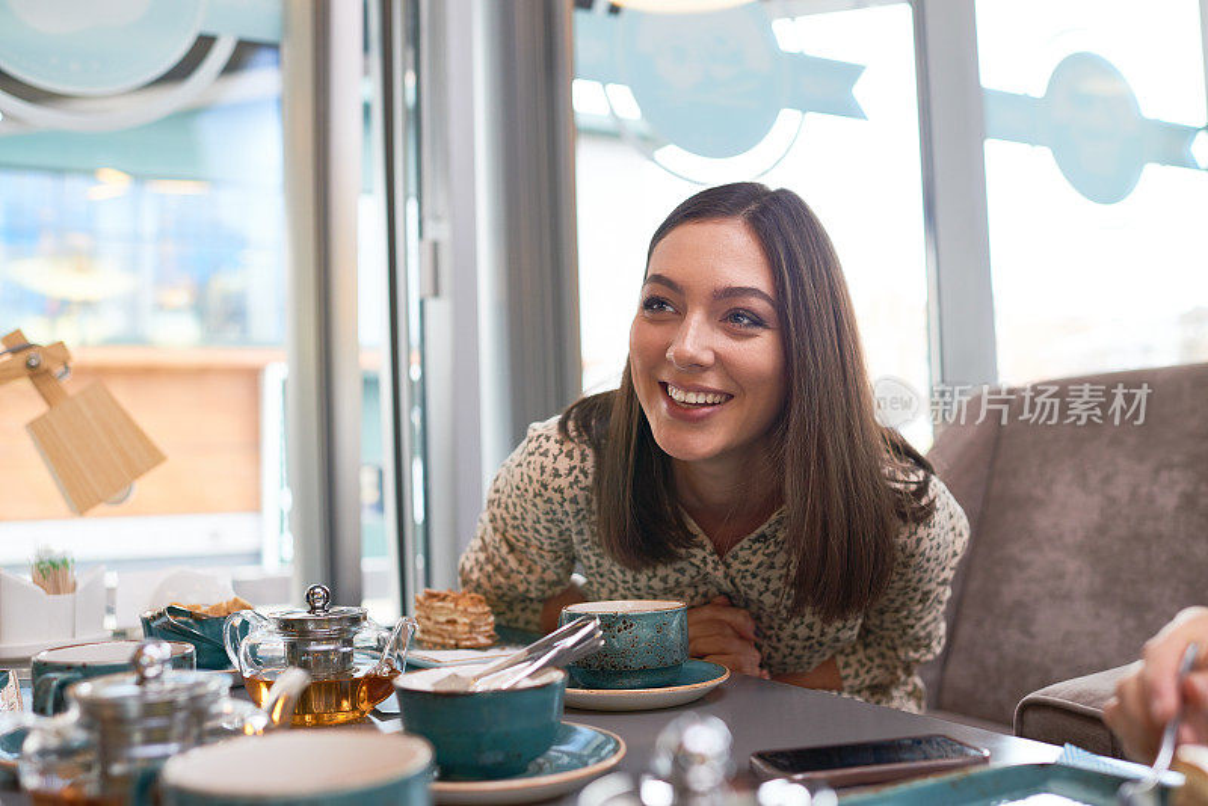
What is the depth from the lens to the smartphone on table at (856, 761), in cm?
64.1
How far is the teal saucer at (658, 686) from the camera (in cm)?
84.8
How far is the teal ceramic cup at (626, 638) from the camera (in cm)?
87.8
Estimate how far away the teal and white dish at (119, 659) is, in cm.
72.0
